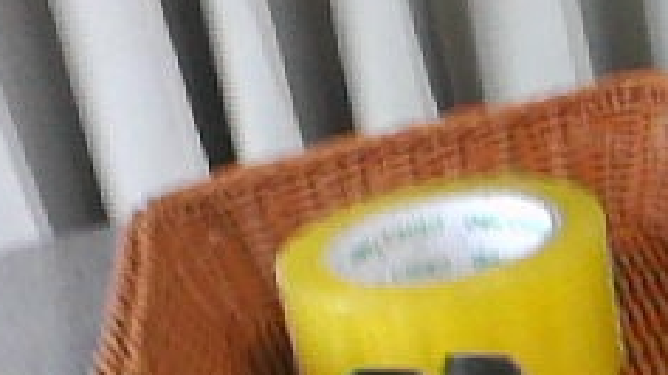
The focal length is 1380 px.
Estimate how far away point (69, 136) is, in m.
0.798
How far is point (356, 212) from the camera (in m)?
0.496
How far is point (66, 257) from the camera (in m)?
0.724
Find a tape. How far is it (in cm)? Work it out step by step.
Position in the image: (356, 280)
Edge pixels: (283, 303), (613, 295)
Span in pixels = √((613 − 283)² + (303 − 295)²) = 330 px
Actual span ≈ 10.5 cm
Depth = focal length × actual span / span in pixels = 1380 × 10.5 / 330 = 43.9 cm
